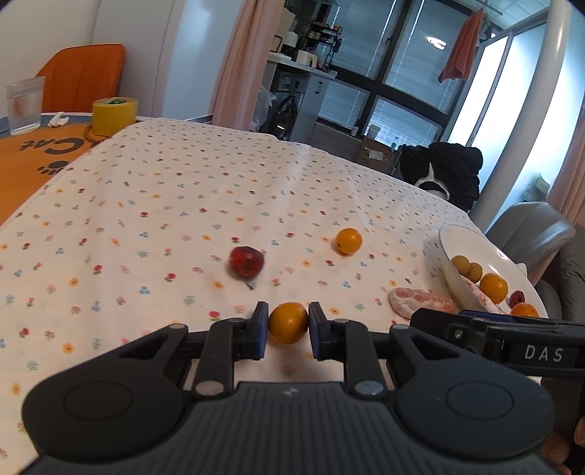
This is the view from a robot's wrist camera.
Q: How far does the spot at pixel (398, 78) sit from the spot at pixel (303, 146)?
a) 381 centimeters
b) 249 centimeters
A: b
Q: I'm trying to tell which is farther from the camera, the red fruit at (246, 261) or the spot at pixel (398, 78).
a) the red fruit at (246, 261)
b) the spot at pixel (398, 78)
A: b
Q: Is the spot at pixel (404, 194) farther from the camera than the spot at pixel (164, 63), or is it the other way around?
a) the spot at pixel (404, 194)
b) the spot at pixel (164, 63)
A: b
